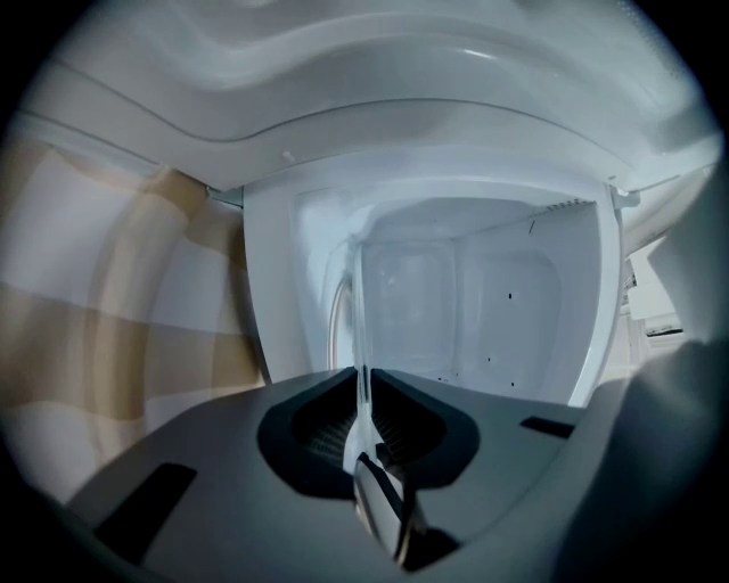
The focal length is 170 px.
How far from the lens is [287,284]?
76mm

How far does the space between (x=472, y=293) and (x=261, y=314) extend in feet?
0.973

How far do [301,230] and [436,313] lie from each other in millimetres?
316

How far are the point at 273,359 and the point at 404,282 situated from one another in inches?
11.29

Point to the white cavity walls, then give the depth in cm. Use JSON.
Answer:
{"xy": [502, 295], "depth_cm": 18.9}

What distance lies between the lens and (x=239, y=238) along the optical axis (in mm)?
84

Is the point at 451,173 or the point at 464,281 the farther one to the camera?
the point at 464,281

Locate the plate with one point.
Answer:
[361,330]

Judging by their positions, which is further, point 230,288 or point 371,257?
point 371,257

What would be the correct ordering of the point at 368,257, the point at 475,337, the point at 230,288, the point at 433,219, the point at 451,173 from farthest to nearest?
the point at 368,257
the point at 475,337
the point at 433,219
the point at 230,288
the point at 451,173

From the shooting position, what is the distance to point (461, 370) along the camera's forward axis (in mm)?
292

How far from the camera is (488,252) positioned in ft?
0.661

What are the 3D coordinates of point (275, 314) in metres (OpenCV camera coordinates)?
(-0.044, 0.013, 0.079)

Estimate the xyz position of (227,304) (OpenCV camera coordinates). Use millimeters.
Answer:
(-72, 8, 76)

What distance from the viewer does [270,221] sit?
7.2 cm

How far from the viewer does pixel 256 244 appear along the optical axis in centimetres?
7.4

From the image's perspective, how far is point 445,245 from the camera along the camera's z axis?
0.300 m

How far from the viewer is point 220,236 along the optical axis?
0.070 metres

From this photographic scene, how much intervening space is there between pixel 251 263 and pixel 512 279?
0.246 metres
